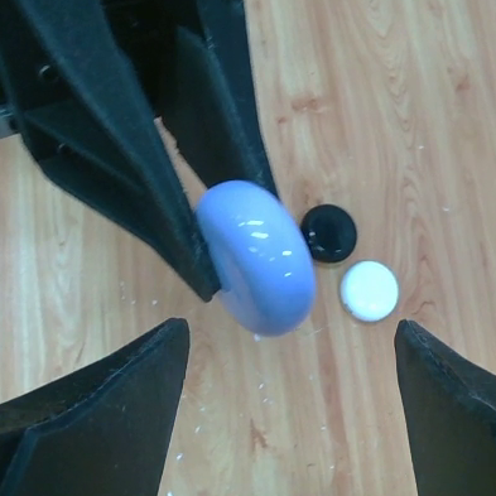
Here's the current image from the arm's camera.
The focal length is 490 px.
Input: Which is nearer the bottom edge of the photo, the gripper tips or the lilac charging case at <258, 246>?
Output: the gripper tips
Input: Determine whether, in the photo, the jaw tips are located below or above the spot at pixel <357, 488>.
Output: above
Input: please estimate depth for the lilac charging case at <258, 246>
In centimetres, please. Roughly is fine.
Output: ~13 cm
